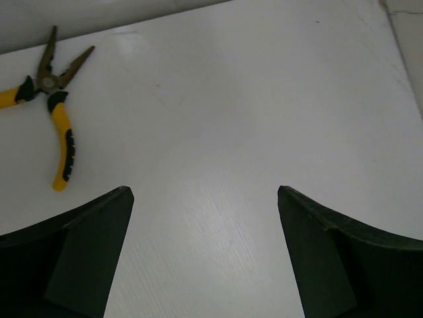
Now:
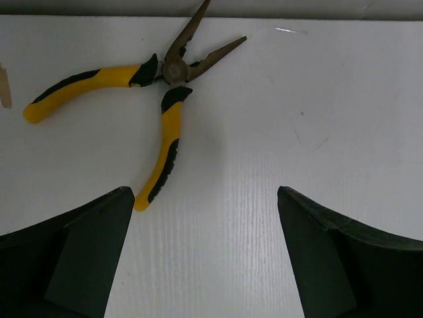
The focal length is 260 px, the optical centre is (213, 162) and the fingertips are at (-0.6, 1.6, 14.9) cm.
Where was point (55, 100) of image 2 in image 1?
out of view
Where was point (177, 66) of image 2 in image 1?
[49, 79]
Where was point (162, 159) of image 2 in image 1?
[63, 146]
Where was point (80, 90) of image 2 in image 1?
out of view
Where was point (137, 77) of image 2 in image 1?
[20, 94]
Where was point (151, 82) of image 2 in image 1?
[33, 96]
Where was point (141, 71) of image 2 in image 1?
[21, 90]
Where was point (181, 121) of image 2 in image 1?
[68, 116]
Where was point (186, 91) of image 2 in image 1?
[62, 94]
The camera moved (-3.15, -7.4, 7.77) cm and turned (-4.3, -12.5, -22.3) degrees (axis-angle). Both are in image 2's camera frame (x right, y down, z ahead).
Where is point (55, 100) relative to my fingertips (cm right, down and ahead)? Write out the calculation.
Match in image 1: out of view, so can't triangulate
Estimated depth ≈ 17.4 cm
Right of the camera = (x - centre x) * depth / focal length = (55 - 213) * 17.4 / 260 = -10.6 cm
Down from the camera = (y - centre y) * depth / focal length = (100 - 162) * 17.4 / 260 = -4.1 cm
From the fingertips = (right, down, depth) - fingertips = (-10.6, -4.1, 17.4) - (-0.6, 1.6, 14.9) = (-10.0, -5.7, 2.5) cm
Would closing now pinch that exact spot? no
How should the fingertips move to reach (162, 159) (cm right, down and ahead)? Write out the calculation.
Match in image 1: (63, 146)
Lens distortion: small
Without the rotation = (63, 146) rotated by (4.3, 12.5, 22.3) degrees = (147, 88)
Shift in y = 88 - 159 = -71 px
Pixels from centre = 88 - 162 = -74 px
Depth = (focal length * move down - pixels from centre * move ahead) / shift = (260 * (-7.4) - (-74) * 7.77) / (-71) = (-1924 - (-574.98)) / (-71) = -1349.02 / (-71) = 19.0 cm
Right of the camera = (x - centre x) * depth / focal length = (162 - 213) * 19.0 / 260 = -3.7 cm
Down from the camera = (y - centre y) * depth / focal length = (159 - 162) * 19.0 / 260 = -0.2 cm
From the fingertips = (right, down, depth) - fingertips = (-3.7, -0.2, 19.0) - (-0.6, 1.6, 14.9) = (-3.1, -1.8, 4.1) cm
Would closing now pinch that exact spot? no
